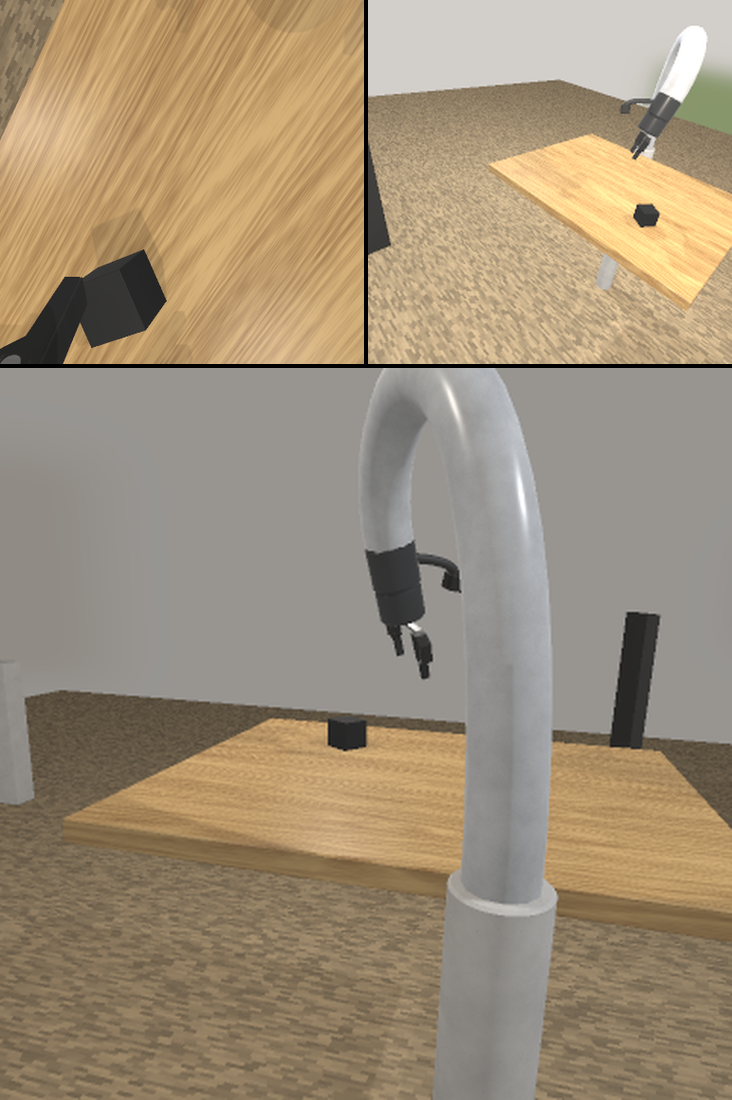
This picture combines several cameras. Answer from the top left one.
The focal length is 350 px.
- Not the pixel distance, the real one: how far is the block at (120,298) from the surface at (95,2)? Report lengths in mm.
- Somewhere around 227 mm.
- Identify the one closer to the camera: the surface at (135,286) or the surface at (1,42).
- That would be the surface at (135,286).
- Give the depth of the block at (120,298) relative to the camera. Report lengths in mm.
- I'd estimate 245 mm.
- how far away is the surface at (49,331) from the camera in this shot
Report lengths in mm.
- The depth is 96 mm.
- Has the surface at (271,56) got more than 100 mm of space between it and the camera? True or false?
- True
